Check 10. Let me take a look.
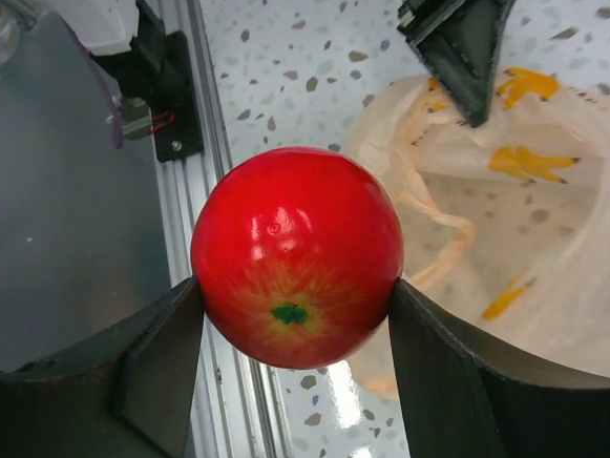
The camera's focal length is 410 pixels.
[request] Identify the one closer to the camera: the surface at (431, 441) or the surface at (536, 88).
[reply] The surface at (431, 441)
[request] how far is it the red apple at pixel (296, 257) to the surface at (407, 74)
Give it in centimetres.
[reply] 45.2 centimeters
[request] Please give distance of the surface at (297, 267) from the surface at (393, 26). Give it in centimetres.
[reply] 50.0 centimeters
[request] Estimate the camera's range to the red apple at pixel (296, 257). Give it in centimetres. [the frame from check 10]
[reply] 11.8 centimeters
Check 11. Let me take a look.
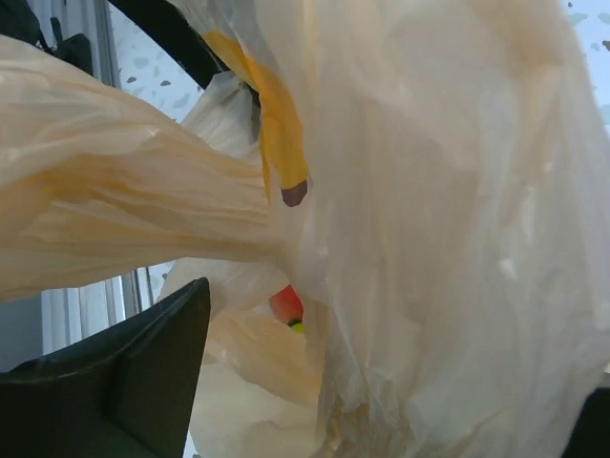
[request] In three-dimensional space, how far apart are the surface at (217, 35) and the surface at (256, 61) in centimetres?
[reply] 1.1 centimeters
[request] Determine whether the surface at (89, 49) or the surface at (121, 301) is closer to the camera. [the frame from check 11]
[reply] The surface at (121, 301)
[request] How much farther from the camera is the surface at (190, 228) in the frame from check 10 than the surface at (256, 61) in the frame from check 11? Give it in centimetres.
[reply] 44.4 centimeters
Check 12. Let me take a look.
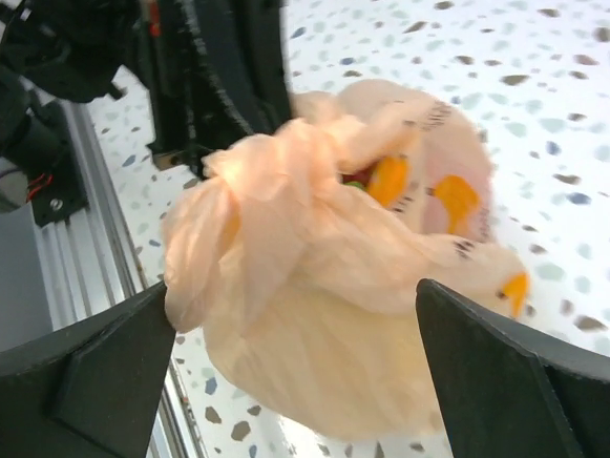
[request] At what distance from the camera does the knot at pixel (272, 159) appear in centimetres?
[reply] 16.8 centimeters
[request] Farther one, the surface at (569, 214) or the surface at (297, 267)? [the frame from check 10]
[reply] The surface at (569, 214)
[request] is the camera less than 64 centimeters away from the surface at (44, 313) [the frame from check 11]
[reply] Yep
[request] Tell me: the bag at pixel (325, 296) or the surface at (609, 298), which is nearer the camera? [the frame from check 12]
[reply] The bag at pixel (325, 296)
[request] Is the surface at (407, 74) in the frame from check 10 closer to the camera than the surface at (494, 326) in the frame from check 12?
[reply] Nope
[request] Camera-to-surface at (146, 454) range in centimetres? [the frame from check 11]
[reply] 8.7 centimeters
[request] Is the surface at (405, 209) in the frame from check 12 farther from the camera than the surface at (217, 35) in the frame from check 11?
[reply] Yep
